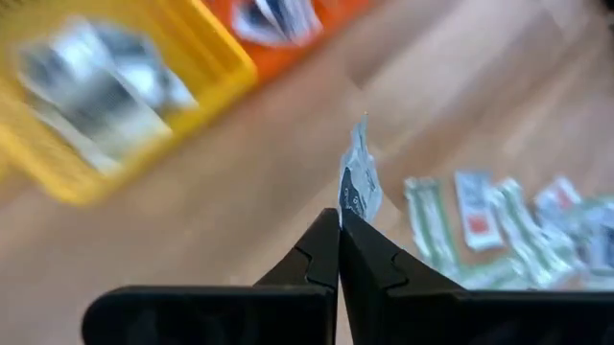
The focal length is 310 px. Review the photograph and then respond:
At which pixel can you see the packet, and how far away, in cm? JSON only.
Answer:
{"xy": [361, 164], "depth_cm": 11.9}

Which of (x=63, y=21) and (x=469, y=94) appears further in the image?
(x=469, y=94)

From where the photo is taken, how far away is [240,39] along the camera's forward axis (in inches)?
8.83

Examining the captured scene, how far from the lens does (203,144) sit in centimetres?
20.8

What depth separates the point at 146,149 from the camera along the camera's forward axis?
15.1 cm

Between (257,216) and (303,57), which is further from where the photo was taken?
(303,57)

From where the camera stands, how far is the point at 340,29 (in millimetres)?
252

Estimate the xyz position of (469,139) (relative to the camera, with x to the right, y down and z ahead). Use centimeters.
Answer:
(13.9, -3.2, 26.7)

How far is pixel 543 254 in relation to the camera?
0.261 m

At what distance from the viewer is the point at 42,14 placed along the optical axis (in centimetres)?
19.1

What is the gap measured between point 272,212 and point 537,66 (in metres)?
0.300

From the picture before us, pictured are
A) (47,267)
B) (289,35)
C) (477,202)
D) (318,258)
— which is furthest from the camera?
(477,202)

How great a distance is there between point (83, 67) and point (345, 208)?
172 millimetres

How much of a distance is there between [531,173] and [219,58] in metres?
0.280

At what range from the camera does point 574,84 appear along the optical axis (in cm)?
31.4

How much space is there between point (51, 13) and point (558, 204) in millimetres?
417

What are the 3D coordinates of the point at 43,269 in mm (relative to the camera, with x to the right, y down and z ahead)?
(-150, 53, 174)

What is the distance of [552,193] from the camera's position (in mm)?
280
